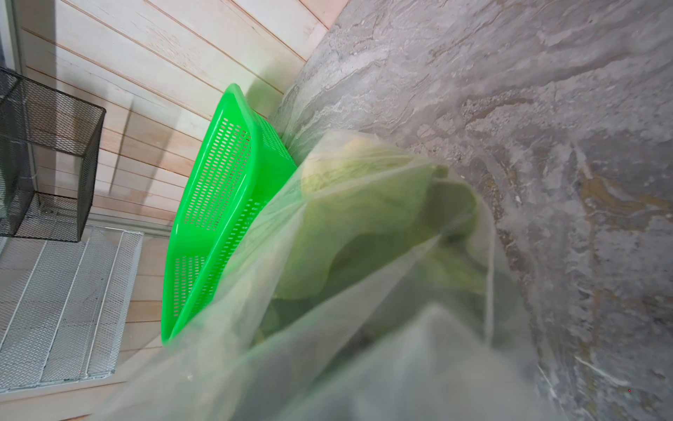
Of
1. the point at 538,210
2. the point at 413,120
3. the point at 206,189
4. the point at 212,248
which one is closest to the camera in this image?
the point at 538,210

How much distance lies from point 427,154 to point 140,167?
2.180 ft

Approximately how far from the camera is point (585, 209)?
0.424 feet

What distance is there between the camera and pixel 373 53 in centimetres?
28.7

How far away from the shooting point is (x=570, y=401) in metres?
0.121

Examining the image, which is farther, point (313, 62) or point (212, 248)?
point (313, 62)

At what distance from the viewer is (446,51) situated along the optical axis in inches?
8.38

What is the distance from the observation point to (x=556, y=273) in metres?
0.133

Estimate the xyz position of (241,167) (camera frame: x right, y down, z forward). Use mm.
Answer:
(-169, -78, 491)

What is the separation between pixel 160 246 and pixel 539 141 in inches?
36.79

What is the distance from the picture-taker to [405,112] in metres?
0.234

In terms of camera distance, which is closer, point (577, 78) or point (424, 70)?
point (577, 78)

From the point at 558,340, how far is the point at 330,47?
1.311ft

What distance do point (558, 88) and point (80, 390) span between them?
946 mm

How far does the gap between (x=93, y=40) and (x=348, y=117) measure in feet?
1.404

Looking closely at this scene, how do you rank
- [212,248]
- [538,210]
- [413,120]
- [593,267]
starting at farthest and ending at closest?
1. [212,248]
2. [413,120]
3. [538,210]
4. [593,267]

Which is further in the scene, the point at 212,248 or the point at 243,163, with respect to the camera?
the point at 243,163

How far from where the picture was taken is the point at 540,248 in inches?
5.50

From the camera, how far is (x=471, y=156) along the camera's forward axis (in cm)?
17.9

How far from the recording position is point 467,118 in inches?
7.36

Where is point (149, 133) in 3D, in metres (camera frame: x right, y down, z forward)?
(-0.380, -0.152, 0.517)

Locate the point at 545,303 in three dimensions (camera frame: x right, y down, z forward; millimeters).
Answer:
(127, 51, 134)
